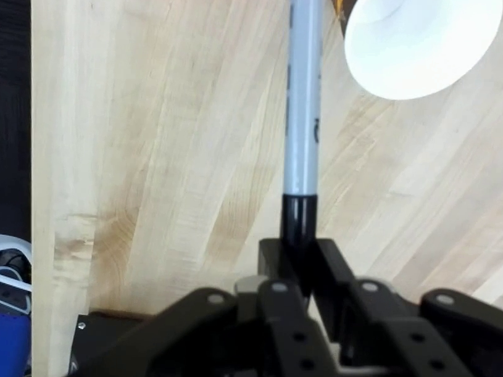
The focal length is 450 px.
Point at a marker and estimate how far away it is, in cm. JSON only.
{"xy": [303, 111], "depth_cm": 16.0}
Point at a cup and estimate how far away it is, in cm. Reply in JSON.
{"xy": [424, 45], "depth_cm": 30.7}
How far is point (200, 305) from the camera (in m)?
0.12
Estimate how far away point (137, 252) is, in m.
0.53
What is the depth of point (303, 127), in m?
0.16
